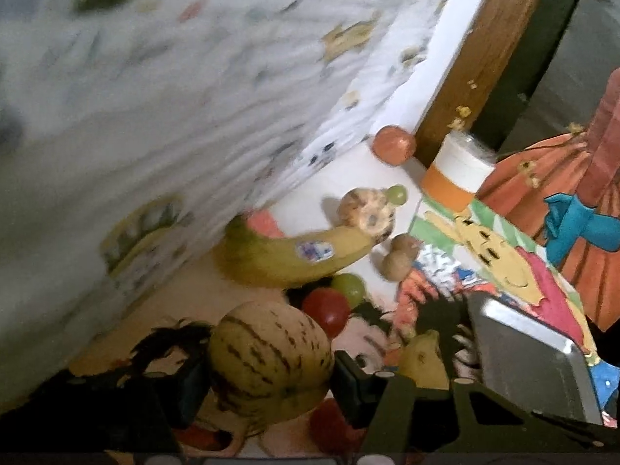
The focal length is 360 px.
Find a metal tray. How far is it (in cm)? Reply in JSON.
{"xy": [530, 364], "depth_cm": 28.9}
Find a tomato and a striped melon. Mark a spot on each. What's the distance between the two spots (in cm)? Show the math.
Tomato: pixel (327, 306), depth ≈ 21.7 cm
Striped melon: pixel (269, 357), depth ≈ 12.0 cm
Difference across the image ≈ 3.6 cm
Depth difference = 21.7 - 12.0 = 9.7 cm
Straight-line distance = √(difference across the image² + depth difference²) = √(3.6² + 9.7²) = 10.3 cm
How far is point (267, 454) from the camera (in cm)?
16.2
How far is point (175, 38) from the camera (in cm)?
7.0
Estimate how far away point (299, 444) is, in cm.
17.1
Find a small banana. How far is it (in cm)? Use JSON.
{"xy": [250, 258], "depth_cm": 20.6}
